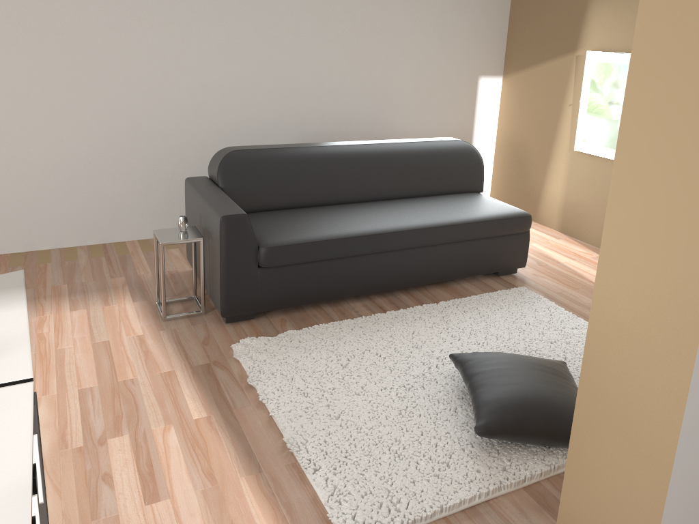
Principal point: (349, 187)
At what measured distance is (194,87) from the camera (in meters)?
4.53

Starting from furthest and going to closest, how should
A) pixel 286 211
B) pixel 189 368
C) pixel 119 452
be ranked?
pixel 286 211, pixel 189 368, pixel 119 452

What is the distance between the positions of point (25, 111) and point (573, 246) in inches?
167

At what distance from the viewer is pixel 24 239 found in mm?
4266

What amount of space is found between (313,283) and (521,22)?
3407 millimetres

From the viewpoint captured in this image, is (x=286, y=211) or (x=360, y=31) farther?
(x=360, y=31)

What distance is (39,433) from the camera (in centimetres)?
155

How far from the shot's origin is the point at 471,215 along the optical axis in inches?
157

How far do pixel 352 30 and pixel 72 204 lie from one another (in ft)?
8.42

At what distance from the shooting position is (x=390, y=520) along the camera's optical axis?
202 cm

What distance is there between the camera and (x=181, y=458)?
232 centimetres

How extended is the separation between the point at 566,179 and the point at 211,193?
10.3 feet

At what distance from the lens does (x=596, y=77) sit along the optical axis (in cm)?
478

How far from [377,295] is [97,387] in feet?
5.70

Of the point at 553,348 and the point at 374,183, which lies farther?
the point at 374,183

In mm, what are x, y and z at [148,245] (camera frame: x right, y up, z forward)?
(-1509, -437, 4511)

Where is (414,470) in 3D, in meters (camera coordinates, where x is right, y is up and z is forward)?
(0.24, -1.06, 2.26)

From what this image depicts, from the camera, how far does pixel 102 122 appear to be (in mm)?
4306

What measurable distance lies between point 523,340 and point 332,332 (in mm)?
1046

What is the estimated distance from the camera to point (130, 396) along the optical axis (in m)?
2.69

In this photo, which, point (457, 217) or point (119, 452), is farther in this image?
point (457, 217)

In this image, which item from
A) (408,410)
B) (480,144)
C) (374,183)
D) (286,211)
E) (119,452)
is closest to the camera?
(119,452)

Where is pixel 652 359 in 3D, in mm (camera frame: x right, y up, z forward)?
(621, -353, 1231)
